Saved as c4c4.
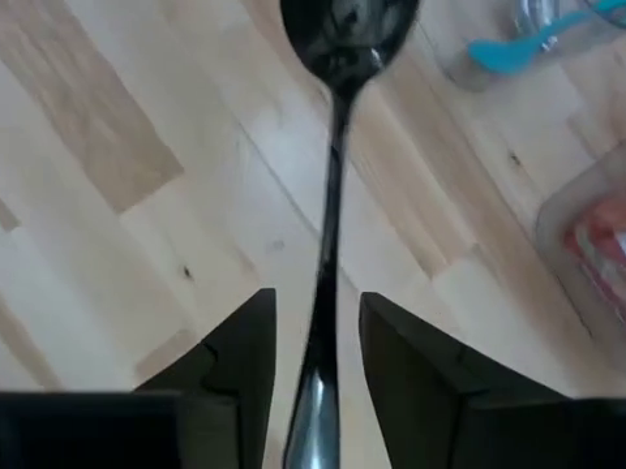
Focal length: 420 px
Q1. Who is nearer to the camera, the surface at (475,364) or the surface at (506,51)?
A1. surface at (475,364)

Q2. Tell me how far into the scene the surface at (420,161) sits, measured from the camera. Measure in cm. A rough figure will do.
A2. 29

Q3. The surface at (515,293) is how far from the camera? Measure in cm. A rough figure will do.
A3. 30

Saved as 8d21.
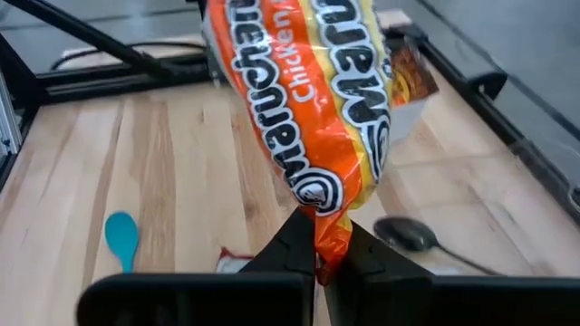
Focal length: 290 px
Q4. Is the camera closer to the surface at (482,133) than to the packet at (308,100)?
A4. No

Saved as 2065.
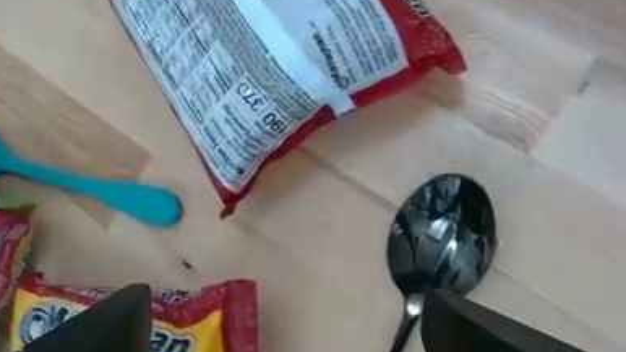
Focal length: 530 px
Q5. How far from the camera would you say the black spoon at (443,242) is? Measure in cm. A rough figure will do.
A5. 20

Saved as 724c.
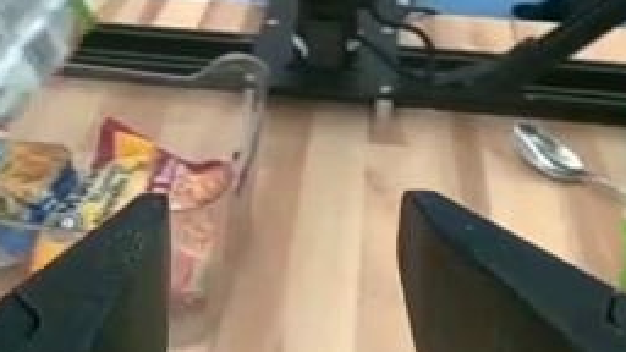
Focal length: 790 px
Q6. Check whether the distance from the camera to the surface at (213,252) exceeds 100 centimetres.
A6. No

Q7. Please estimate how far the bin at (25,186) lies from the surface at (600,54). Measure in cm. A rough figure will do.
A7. 53

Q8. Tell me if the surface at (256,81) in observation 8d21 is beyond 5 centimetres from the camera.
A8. Yes

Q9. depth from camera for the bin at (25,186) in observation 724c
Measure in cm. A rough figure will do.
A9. 48

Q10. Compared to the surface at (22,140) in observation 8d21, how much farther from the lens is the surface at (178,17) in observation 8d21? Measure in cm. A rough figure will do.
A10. 202

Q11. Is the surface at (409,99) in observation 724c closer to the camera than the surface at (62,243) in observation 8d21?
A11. No

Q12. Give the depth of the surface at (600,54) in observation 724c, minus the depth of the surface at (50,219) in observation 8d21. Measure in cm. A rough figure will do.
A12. 37

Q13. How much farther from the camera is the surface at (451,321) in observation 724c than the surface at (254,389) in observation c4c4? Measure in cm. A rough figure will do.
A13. 2

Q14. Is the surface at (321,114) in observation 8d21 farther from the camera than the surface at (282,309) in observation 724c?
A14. No

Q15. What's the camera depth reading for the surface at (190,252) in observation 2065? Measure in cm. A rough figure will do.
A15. 25

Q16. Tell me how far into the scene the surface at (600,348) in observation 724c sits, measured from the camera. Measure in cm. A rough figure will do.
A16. 7

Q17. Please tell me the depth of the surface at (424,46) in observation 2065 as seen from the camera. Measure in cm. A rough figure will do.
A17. 21

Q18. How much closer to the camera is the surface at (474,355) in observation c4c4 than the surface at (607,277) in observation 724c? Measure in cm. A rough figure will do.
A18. 45

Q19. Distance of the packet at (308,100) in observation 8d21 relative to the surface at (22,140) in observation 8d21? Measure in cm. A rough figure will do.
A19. 57

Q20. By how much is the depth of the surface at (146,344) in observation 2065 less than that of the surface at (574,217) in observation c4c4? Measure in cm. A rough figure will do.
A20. 20

